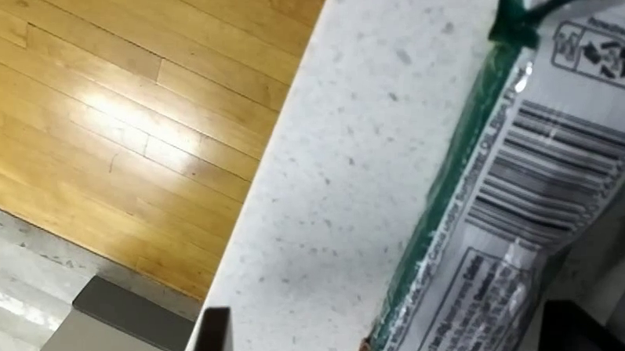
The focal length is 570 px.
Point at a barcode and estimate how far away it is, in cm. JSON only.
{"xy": [565, 156], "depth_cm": 12.2}
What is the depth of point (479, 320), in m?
0.15
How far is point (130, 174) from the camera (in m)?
1.29
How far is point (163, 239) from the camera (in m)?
1.38
